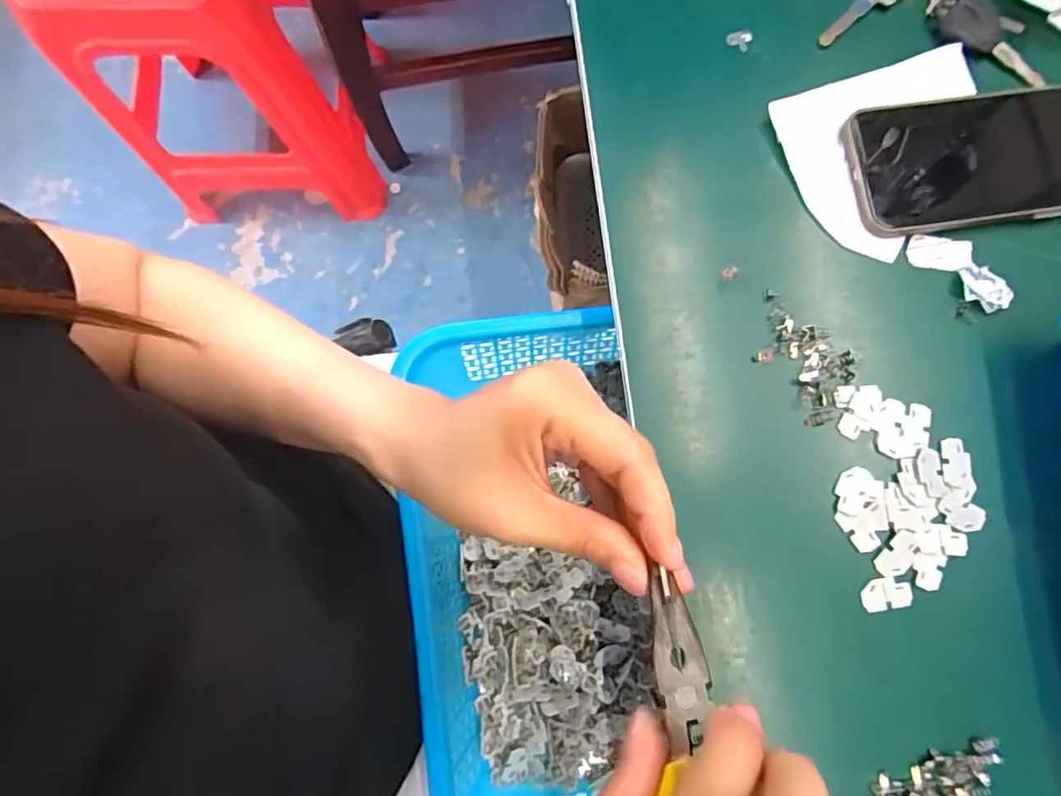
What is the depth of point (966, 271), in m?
0.342
